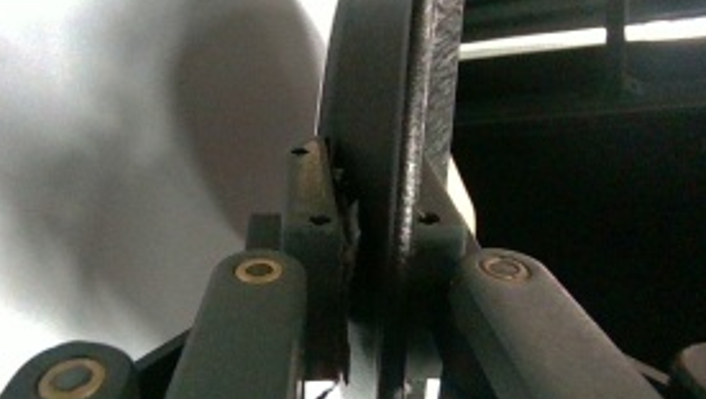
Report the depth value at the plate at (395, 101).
3.1 in
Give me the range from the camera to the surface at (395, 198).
3.1 in
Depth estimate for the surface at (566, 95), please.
55.9 in
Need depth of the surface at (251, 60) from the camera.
7.8 in
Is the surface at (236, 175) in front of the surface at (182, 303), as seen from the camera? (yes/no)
no
